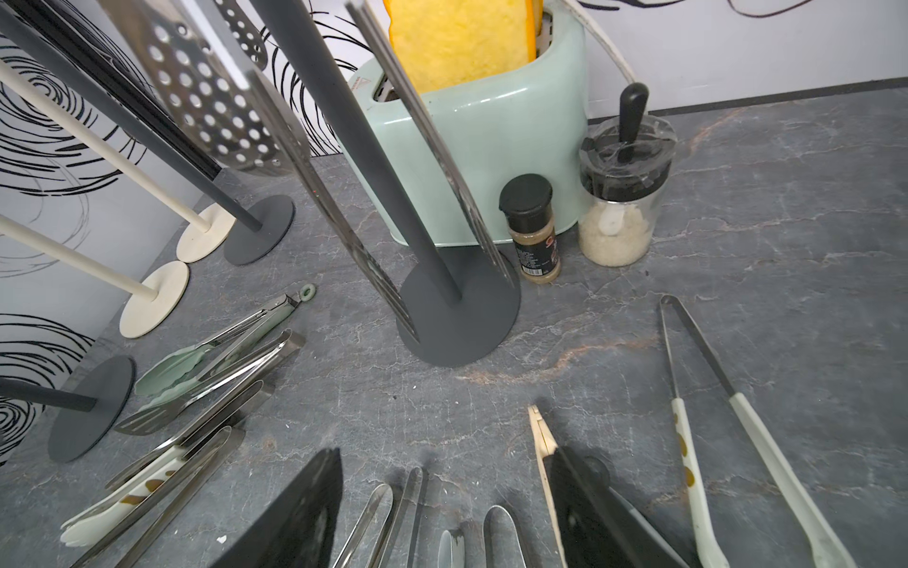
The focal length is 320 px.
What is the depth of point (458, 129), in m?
0.246
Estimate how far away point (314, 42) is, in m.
0.147
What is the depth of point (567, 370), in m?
0.276
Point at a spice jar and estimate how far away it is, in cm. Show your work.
Position in the image: (525, 199)
Edges: (509, 231), (553, 226)
Size in the image = √((553 − 509)² + (231 − 226)²) = 44 px
Physical size ≈ 3.6 cm
Distance = focal length × physical size ÷ size in the image = 320 × 3.6 ÷ 44 = 26.2 cm
